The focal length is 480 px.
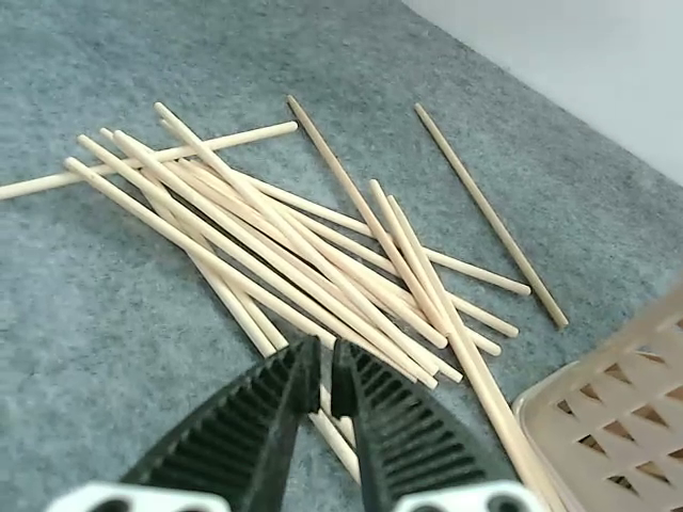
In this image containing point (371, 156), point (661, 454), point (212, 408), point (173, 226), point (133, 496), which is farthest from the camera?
point (371, 156)

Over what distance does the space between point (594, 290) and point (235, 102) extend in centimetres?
25.8

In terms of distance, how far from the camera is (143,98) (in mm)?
308

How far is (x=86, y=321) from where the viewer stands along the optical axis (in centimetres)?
20.3

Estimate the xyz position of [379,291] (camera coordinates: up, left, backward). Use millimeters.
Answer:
(-21, -22, -246)

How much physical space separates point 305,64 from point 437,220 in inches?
6.94

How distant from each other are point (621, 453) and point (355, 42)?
0.369 m

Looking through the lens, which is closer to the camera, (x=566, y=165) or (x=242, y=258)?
(x=242, y=258)

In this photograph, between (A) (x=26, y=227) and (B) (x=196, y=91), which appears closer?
(A) (x=26, y=227)

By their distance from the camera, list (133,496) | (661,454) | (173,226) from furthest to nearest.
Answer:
(173,226) → (661,454) → (133,496)

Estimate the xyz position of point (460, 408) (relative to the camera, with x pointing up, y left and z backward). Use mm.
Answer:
(-72, -56, -222)

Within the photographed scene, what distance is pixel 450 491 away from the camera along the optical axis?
0.250ft

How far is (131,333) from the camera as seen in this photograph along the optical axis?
0.672 ft

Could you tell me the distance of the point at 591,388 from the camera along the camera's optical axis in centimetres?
19.4

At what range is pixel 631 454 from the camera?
0.184 metres

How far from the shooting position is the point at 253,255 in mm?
240

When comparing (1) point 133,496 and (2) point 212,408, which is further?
(2) point 212,408

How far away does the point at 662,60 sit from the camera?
0.386 m

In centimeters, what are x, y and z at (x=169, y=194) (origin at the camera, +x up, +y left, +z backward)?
(2.7, 8.2, -24.0)

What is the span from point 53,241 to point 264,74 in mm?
201

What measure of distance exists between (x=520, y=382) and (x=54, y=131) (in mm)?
279

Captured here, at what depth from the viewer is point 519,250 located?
294mm

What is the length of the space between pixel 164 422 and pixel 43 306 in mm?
72
